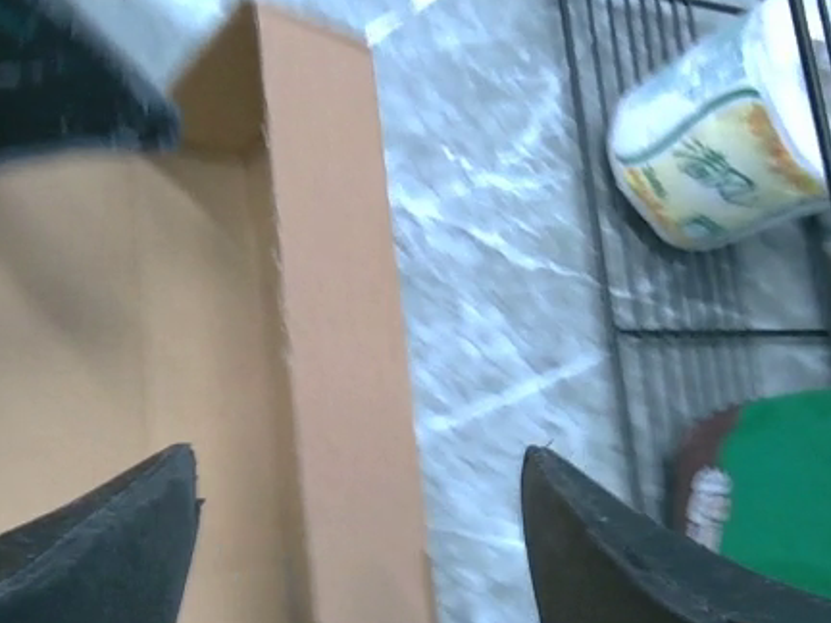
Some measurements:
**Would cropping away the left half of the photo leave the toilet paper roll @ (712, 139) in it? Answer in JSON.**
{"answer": "yes"}

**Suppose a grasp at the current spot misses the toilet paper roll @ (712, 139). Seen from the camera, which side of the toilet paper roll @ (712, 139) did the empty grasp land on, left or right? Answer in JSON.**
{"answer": "left"}

